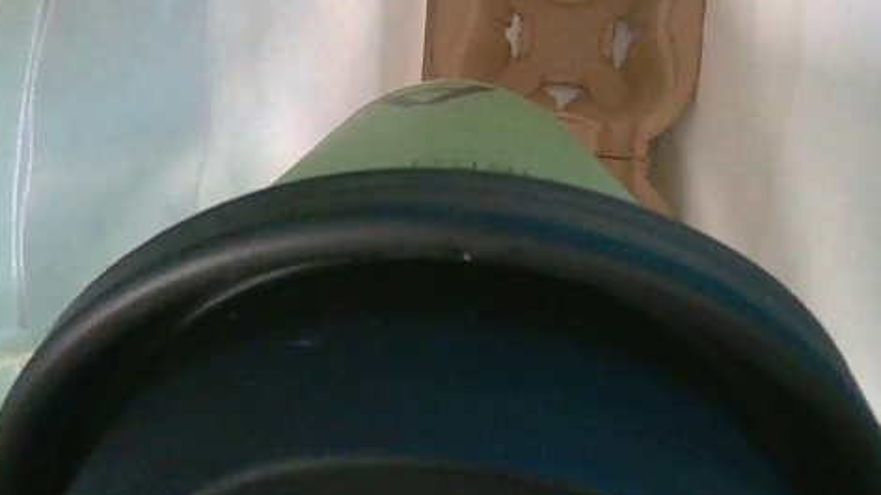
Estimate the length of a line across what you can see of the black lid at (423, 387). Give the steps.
Actual span ≈ 6.8 cm
Opposite edges: (12, 387), (857, 387)
Span in pixels = 857 - 12 = 845 px
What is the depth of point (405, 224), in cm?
5.2
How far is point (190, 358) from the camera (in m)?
0.056
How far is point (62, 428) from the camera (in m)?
0.064
